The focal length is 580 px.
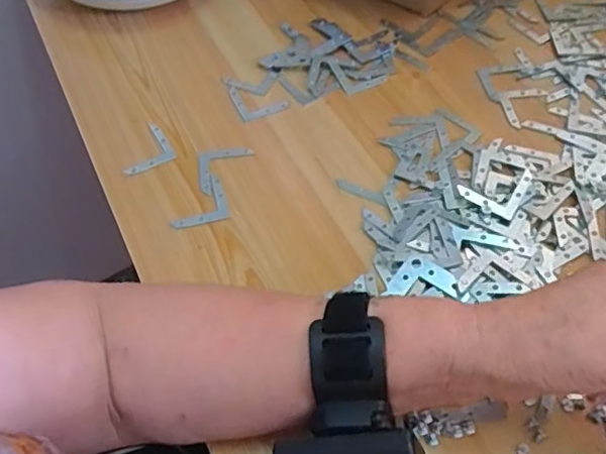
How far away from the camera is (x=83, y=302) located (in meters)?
0.299

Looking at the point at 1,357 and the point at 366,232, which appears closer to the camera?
the point at 1,357

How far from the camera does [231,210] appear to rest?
41.9 centimetres

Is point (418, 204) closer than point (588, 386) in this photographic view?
No

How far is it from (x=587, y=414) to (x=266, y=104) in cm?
32.5

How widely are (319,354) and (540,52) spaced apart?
0.393m

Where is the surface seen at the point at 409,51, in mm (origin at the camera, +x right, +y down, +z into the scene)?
(97, -160, 531)

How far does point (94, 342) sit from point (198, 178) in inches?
7.01

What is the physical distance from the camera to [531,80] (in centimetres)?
50.6

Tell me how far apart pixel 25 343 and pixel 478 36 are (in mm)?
466

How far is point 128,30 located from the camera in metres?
0.546

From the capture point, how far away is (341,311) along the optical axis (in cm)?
28.8

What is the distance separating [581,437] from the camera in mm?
323

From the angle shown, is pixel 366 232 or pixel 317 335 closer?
pixel 317 335

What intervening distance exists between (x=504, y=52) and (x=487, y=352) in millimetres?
360

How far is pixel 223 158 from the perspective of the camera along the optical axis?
0.447m

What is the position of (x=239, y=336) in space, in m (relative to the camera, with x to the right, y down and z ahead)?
(-0.031, 0.054, 0.285)

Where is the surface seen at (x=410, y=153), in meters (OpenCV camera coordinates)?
(0.083, -0.056, 0.447)

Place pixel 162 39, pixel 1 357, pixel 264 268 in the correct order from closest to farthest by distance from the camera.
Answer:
pixel 1 357
pixel 264 268
pixel 162 39

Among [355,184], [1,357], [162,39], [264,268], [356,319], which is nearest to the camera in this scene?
[1,357]

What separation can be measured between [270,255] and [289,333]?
11.9 cm

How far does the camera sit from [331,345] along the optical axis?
27.7cm

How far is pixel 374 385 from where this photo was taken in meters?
0.274
